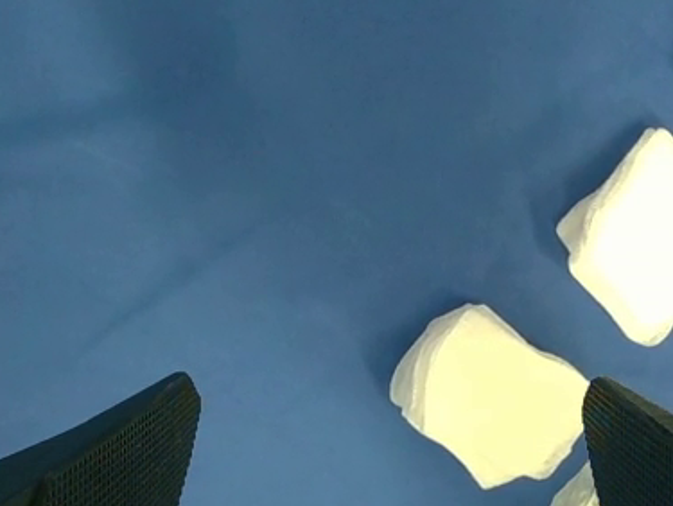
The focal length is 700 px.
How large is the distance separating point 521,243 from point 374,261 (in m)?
0.054

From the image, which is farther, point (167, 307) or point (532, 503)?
point (532, 503)

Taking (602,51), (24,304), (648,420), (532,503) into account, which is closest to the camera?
(648,420)

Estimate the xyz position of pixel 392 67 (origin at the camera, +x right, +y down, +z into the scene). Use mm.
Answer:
(18, -60, 231)

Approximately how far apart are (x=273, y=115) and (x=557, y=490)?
0.629 feet

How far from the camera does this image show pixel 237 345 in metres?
0.260

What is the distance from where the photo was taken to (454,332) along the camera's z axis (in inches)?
9.67

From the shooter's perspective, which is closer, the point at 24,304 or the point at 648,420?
the point at 648,420

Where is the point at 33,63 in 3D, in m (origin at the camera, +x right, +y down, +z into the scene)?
(-0.093, -0.058, 0.227)

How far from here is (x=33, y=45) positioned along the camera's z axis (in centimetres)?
22.5

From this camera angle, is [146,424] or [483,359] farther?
[483,359]

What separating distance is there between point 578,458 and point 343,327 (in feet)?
0.378

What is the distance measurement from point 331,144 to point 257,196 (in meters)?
0.031

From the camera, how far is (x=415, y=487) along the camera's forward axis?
0.926 ft

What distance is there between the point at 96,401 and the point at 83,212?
0.072 meters

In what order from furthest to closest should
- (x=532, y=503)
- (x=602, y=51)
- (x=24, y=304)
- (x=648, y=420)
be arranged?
(x=532, y=503) → (x=24, y=304) → (x=602, y=51) → (x=648, y=420)

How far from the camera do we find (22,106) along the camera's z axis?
9.09 inches

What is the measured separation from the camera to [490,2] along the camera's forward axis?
0.226m

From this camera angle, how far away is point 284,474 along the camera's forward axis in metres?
0.278

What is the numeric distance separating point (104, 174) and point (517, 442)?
0.578 feet

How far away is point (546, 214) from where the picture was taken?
0.812ft

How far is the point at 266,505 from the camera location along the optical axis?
28.2cm

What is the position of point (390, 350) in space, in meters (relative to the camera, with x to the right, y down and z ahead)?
(0.021, 0.037, 0.263)
